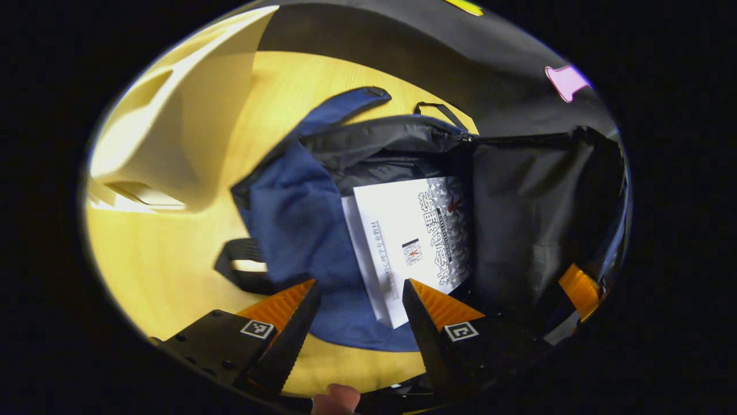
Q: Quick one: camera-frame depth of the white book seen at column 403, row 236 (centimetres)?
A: 15.9
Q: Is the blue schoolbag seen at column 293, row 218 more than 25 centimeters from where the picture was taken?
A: No.
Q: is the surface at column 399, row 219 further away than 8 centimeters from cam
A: Yes.
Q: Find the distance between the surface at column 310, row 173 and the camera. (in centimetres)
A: 15.2
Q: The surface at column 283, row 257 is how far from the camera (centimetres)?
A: 14.6
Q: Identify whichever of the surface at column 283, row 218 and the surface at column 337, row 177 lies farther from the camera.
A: surface at column 337, row 177
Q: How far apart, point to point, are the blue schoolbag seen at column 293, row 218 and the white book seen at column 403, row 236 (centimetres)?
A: 9.9
